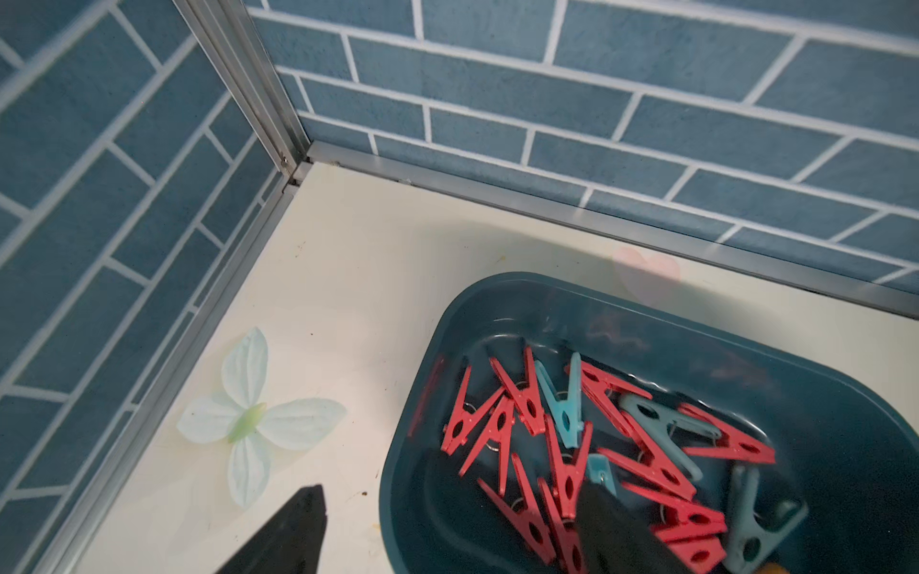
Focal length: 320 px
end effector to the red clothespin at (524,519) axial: 6.0cm
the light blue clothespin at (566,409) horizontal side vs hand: right
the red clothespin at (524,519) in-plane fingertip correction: 4.7cm right, 11.3cm down
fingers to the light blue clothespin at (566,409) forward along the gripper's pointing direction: 10.3cm
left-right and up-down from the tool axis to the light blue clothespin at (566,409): 7.9cm right, 7.0cm down
